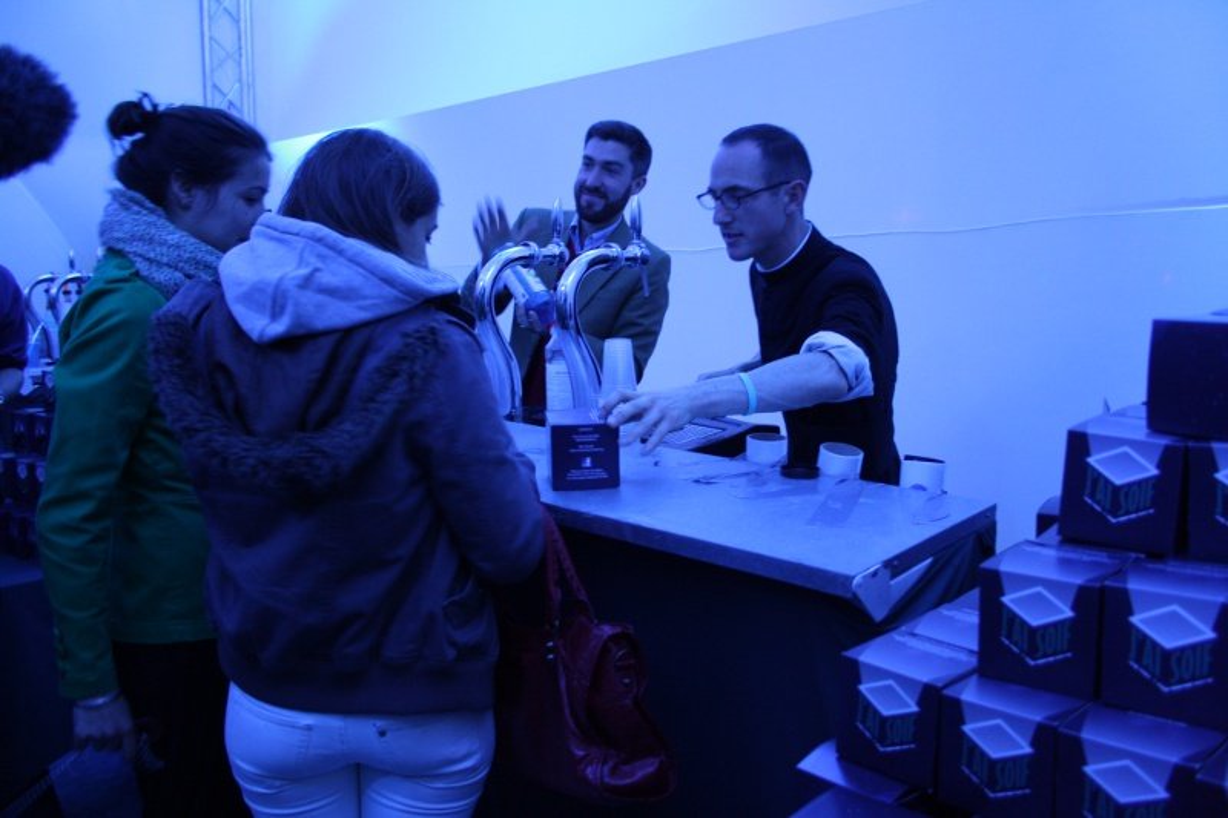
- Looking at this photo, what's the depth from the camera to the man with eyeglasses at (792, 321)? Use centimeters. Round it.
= 265
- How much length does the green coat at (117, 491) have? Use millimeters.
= 613
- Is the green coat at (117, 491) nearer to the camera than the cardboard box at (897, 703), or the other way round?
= cardboard box
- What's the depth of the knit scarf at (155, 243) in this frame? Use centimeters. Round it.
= 186
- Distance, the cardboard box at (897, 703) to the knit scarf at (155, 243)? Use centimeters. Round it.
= 121
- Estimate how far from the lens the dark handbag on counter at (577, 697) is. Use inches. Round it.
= 67
